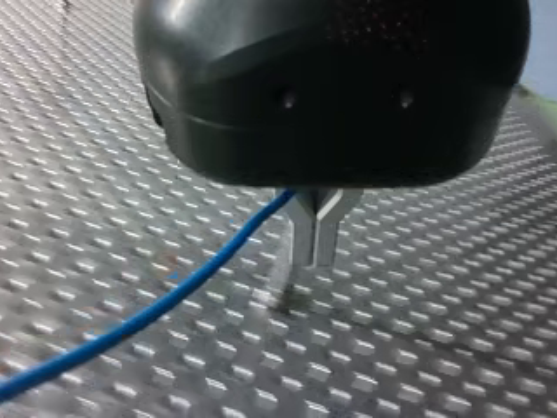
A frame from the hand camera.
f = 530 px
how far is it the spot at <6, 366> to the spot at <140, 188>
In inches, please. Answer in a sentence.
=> The real-world distance between the spot at <6, 366> and the spot at <140, 188> is approximately 5 in.
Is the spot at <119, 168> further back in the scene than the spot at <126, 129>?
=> no
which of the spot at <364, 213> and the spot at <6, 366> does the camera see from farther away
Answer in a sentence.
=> For the spot at <364, 213> versus the spot at <6, 366>, the deeper object is the spot at <364, 213>.
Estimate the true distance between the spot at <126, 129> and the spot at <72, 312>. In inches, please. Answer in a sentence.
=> Going straight from the spot at <126, 129> to the spot at <72, 312> covers 7 in.
